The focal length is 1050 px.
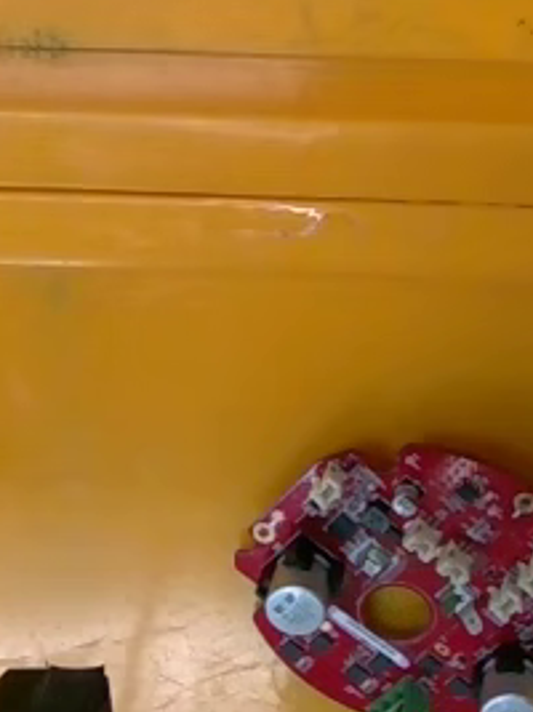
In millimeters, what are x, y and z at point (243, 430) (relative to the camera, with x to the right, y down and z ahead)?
(-6, 19, 285)

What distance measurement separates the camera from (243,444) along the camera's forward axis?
28.6 cm

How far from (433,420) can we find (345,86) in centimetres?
9.8

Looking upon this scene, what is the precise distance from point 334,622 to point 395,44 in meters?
0.156

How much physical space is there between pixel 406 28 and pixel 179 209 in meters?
0.084

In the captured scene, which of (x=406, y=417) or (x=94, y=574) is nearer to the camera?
(x=406, y=417)

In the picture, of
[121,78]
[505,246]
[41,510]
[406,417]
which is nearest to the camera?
[505,246]

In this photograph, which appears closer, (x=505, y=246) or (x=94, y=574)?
(x=505, y=246)

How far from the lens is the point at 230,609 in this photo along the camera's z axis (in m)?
0.306

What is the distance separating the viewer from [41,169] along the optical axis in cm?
19.7

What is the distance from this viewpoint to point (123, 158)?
0.639 feet

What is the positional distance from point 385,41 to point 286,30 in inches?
0.94

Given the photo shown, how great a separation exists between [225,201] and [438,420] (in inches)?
4.28

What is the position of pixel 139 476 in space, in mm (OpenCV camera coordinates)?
(-33, 31, 293)

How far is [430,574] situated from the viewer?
0.281 m

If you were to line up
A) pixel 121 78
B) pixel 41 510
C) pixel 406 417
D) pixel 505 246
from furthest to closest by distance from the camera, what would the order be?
pixel 41 510 > pixel 406 417 > pixel 121 78 > pixel 505 246

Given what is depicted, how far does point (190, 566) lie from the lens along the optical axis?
0.302 metres

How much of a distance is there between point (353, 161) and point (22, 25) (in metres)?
0.106

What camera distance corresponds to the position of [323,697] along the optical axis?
12.38 inches

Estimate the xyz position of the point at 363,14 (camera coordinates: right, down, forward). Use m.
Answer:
(0.023, -0.081, 0.242)

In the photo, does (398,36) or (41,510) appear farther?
(41,510)

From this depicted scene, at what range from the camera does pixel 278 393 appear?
0.280 meters

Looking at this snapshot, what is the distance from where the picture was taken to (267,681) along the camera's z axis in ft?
1.031
